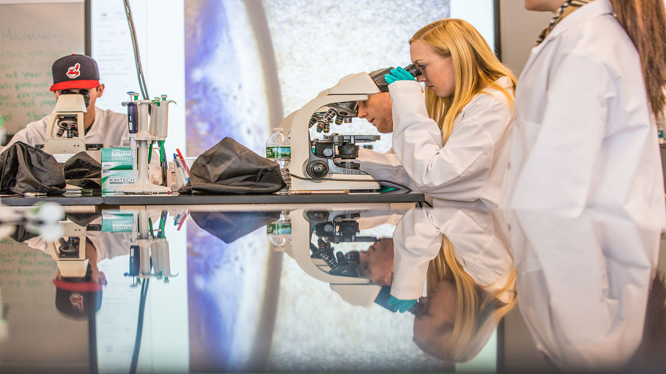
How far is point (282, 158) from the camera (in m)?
2.127
